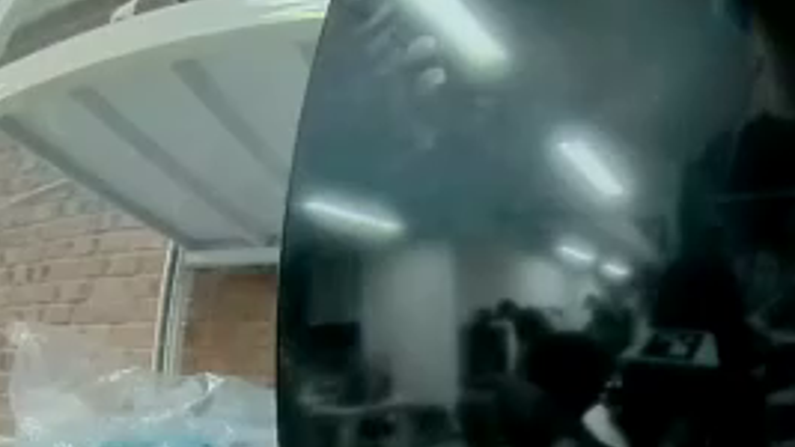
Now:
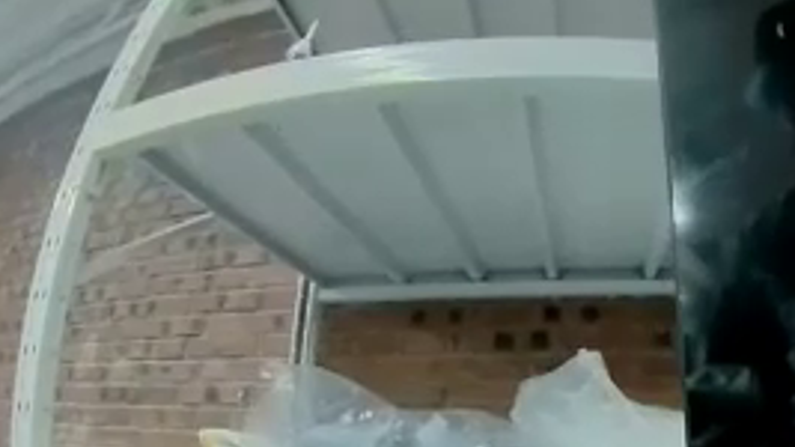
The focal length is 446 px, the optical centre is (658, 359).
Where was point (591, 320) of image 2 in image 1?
hidden
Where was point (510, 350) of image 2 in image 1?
hidden
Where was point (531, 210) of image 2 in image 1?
hidden
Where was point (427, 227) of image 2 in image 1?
[265, 187]
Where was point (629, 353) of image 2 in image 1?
hidden
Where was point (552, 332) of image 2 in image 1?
hidden
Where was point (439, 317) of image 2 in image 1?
hidden
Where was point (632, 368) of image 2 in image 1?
hidden
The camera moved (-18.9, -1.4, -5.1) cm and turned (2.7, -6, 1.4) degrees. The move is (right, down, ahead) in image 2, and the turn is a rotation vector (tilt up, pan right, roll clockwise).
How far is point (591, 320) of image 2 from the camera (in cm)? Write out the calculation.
Match in image 1: hidden, so can't triangulate
Estimated depth ≈ 103.1 cm
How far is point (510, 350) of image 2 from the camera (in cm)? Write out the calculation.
Match in image 1: hidden, so can't triangulate
Estimated depth ≈ 99.0 cm
